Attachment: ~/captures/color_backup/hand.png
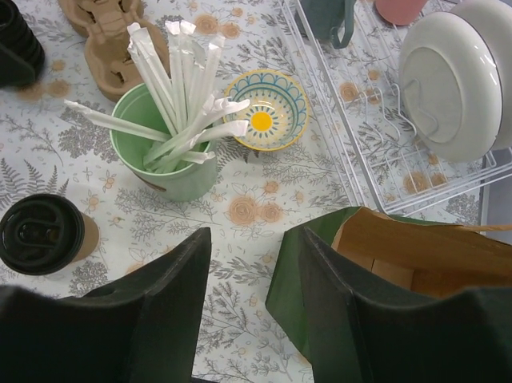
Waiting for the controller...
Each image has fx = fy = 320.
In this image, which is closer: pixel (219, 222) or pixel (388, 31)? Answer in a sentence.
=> Between pixel (219, 222) and pixel (388, 31), the one more in the foreground is pixel (219, 222).
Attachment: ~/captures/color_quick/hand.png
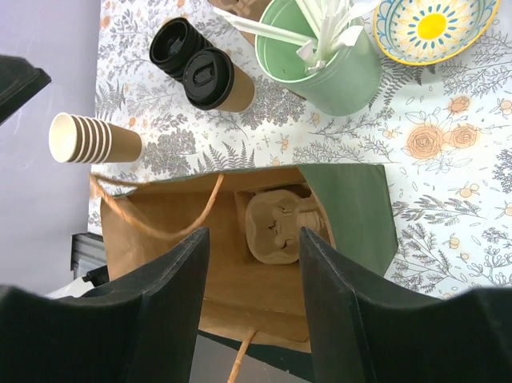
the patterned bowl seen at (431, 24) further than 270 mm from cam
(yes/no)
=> Yes.
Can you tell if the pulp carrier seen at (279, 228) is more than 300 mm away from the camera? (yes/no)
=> Yes.
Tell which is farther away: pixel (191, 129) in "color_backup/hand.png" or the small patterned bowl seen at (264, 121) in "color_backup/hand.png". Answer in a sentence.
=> As for pixel (191, 129) in "color_backup/hand.png" and the small patterned bowl seen at (264, 121) in "color_backup/hand.png", the farther away is the small patterned bowl seen at (264, 121) in "color_backup/hand.png".
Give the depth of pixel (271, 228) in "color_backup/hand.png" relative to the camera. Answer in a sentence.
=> The distance between the lens and pixel (271, 228) in "color_backup/hand.png" is 464 mm.
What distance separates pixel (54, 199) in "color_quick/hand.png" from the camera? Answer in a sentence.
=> Pixel (54, 199) in "color_quick/hand.png" sits 750 mm from the camera.
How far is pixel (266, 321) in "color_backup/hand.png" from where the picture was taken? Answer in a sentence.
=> Seen from the camera, pixel (266, 321) in "color_backup/hand.png" lies at a depth of 440 mm.
